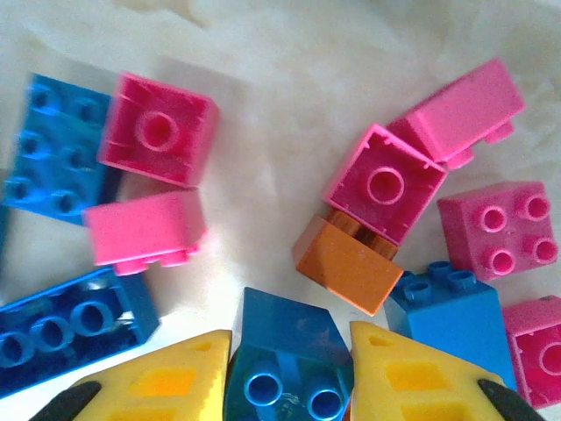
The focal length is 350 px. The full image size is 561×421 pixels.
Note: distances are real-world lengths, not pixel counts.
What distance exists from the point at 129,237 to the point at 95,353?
0.049 meters

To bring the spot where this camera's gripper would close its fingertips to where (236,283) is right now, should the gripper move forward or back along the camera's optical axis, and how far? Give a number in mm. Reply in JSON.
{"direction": "forward", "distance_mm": 53}

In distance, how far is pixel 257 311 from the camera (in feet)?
0.321

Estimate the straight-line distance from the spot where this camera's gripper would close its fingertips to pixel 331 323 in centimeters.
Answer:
1.5

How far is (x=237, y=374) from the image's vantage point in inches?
2.97

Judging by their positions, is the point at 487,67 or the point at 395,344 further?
the point at 487,67

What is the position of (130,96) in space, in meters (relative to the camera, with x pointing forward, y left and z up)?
(0.117, 0.051, 0.040)

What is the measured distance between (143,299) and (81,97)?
7.7 centimetres

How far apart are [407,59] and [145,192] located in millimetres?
119

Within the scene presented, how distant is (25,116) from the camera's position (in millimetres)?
119

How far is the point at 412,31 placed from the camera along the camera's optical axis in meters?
0.137

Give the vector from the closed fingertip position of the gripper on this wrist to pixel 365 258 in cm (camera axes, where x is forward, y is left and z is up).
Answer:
(2.0, -2.7, 2.1)

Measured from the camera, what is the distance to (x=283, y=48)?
13.7cm

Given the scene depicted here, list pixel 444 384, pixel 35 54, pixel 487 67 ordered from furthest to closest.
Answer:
pixel 35 54 → pixel 487 67 → pixel 444 384

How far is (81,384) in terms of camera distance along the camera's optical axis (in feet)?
0.204

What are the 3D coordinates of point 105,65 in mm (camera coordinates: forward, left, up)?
(137, 70, 59)

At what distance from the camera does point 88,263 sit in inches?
5.66

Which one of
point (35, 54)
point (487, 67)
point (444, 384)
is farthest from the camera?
point (35, 54)

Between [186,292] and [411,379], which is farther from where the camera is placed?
[186,292]

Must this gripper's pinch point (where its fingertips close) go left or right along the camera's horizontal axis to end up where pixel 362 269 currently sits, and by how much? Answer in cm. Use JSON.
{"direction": "right", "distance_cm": 2.6}

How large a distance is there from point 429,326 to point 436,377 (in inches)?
2.19

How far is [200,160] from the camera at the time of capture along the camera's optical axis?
126mm

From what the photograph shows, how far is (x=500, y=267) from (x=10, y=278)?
195 mm

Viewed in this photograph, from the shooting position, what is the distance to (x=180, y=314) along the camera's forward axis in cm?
14.7

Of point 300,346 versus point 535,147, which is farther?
point 535,147

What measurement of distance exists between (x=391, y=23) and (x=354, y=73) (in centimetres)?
2.4

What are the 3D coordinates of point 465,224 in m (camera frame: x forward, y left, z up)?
(0.125, -0.068, -0.004)
